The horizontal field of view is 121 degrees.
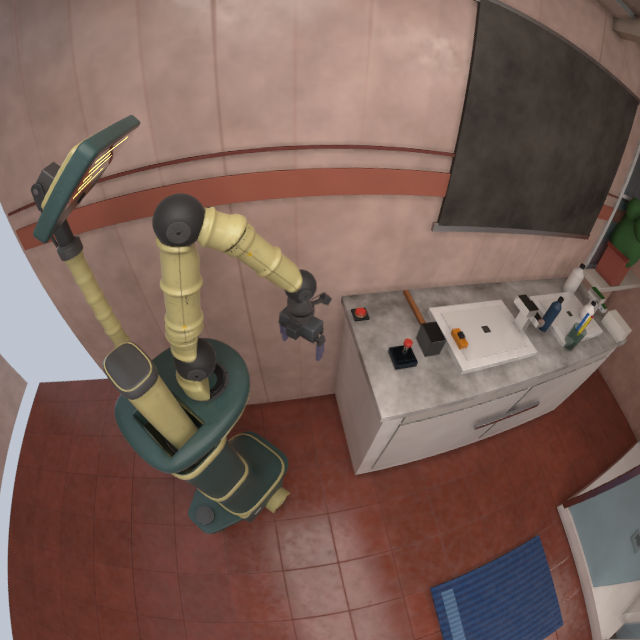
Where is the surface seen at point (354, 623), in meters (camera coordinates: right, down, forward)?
(0.179, 1.574, 1.006)

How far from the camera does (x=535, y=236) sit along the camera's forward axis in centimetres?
127.9

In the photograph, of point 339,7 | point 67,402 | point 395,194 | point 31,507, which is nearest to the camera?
point 339,7

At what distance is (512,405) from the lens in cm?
134.4

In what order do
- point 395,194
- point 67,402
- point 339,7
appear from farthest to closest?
point 67,402 → point 395,194 → point 339,7

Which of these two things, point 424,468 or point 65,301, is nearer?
point 65,301

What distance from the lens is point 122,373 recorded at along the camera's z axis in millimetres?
533

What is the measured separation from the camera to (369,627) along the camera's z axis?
3.230ft

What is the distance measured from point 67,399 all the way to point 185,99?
237.8 centimetres

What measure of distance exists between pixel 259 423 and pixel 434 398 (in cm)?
121.3

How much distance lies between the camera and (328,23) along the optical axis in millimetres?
561

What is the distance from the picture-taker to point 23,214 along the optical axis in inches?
28.03

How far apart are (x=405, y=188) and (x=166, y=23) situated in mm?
964

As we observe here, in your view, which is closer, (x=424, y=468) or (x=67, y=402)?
(x=424, y=468)

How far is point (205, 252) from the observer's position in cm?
106.2

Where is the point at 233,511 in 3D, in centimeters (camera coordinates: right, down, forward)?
(-40.7, 90.2, 119.5)

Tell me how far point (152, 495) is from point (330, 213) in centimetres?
183.5

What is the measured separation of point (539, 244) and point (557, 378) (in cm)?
72.6

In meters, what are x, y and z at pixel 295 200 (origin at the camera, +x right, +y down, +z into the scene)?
(-0.084, -0.410, 0.985)

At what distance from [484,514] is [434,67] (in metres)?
2.210

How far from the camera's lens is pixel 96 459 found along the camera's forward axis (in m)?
1.526

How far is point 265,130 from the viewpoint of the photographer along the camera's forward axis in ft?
2.581

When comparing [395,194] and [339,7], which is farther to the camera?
[395,194]
